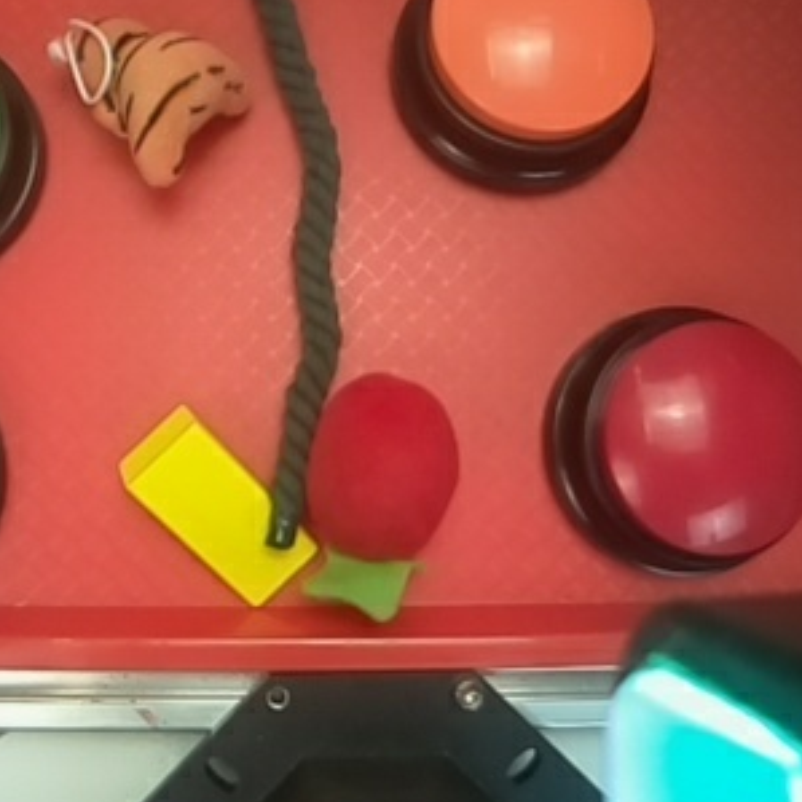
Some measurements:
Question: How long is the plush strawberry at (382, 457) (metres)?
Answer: Approx. 0.069 m

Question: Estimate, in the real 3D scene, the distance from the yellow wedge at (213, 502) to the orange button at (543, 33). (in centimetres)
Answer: Approx. 17.9 cm

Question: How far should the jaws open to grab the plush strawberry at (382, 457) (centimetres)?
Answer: Approx. 4.0 cm

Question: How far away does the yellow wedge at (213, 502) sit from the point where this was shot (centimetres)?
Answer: Approx. 28.2 cm

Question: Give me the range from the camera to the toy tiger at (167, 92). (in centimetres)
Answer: Approx. 26.4 cm

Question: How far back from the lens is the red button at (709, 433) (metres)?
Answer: Approx. 0.255 m

